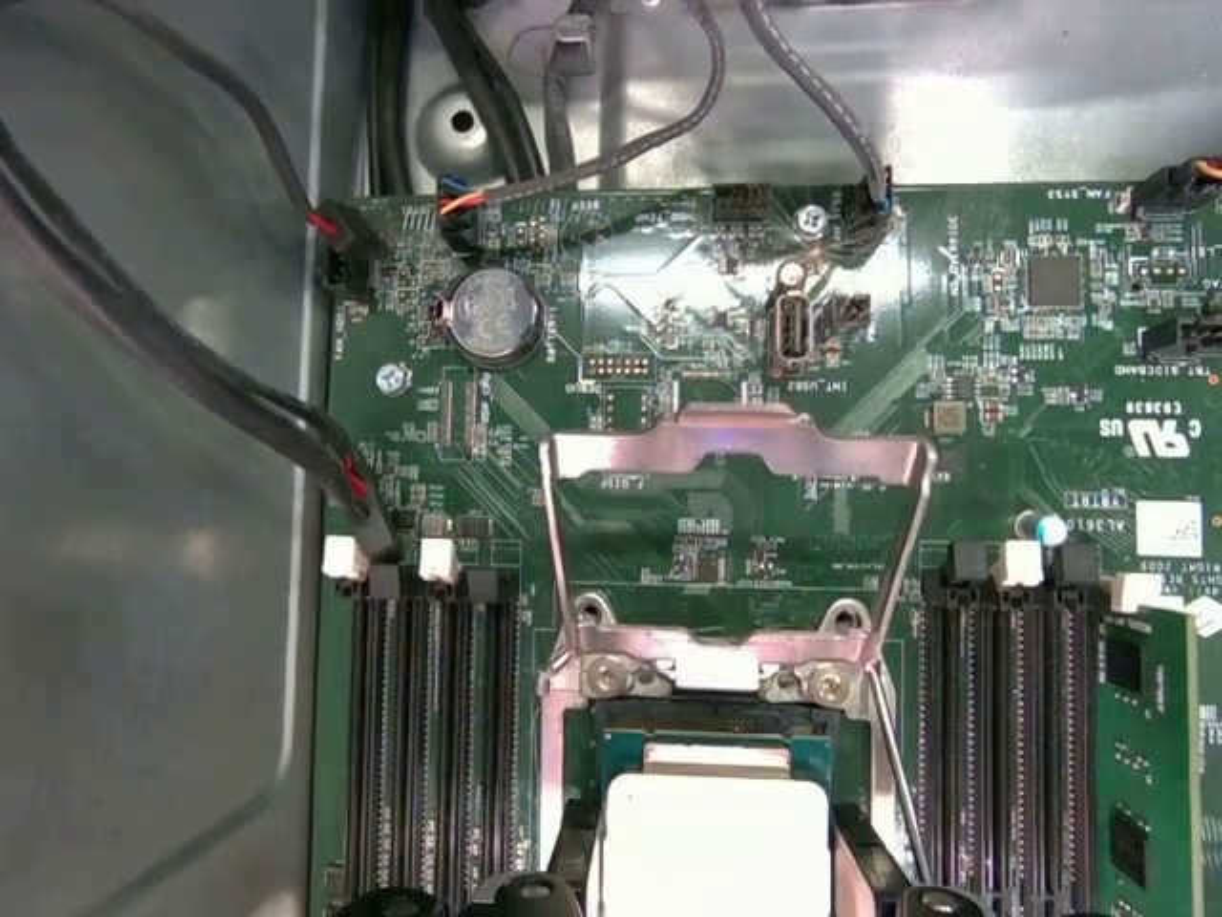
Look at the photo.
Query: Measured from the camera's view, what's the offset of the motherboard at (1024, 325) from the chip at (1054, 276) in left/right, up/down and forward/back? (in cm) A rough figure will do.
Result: left: 1 cm, down: 1 cm, forward: 0 cm
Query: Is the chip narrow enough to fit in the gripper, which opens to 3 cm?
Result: yep
